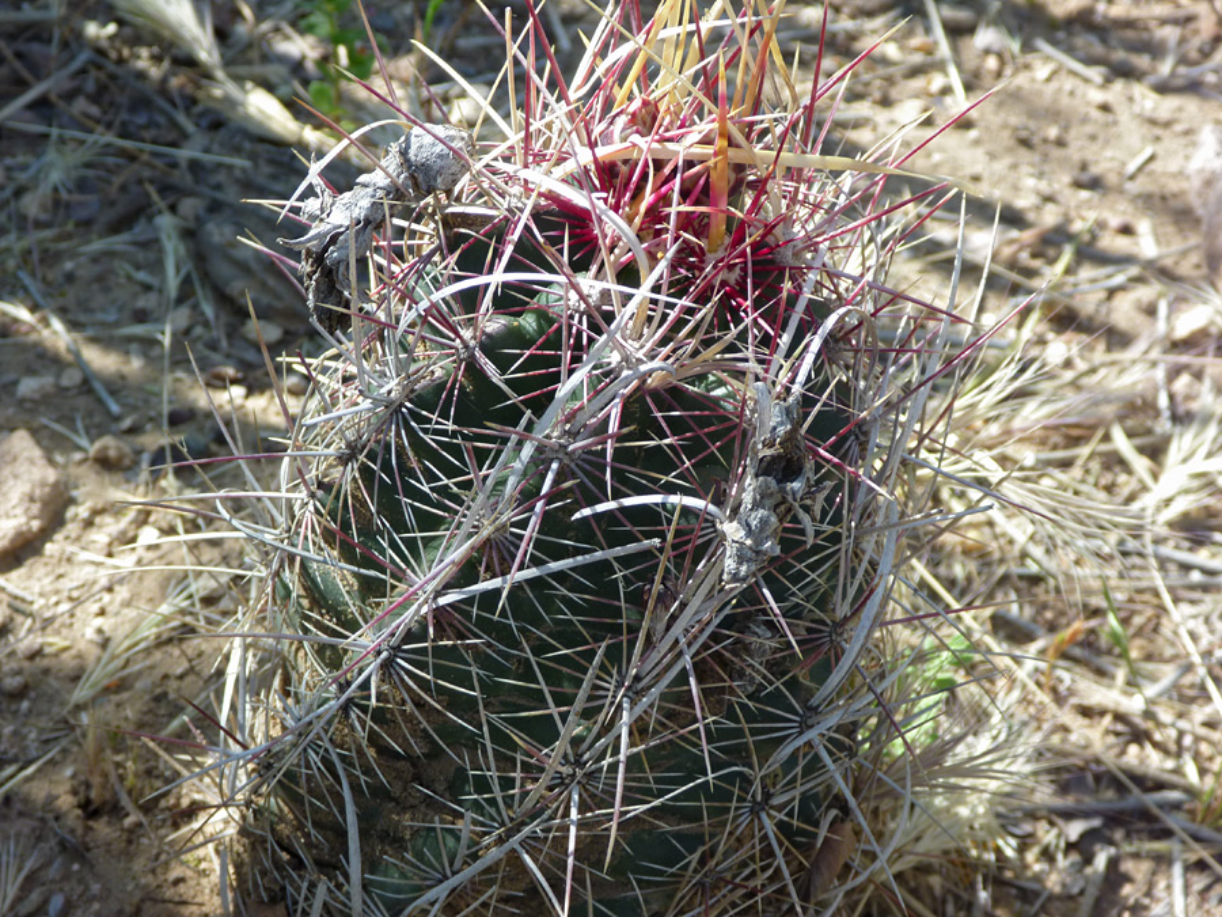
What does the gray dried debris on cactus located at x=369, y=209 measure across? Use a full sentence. The width across the gray dried debris on cactus located at x=369, y=209 works out to 1.1 cm.
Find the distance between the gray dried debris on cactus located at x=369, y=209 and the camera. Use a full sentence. The scene depth at the gray dried debris on cactus located at x=369, y=209 is 23.8 cm.
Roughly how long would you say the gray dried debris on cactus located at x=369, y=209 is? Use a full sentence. Tip to tip, the gray dried debris on cactus located at x=369, y=209 measures about 2.9 cm.
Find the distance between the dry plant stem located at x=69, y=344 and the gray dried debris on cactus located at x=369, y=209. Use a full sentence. The Euclidean distance from the dry plant stem located at x=69, y=344 to the gray dried debris on cactus located at x=369, y=209 measures 16.6 cm.
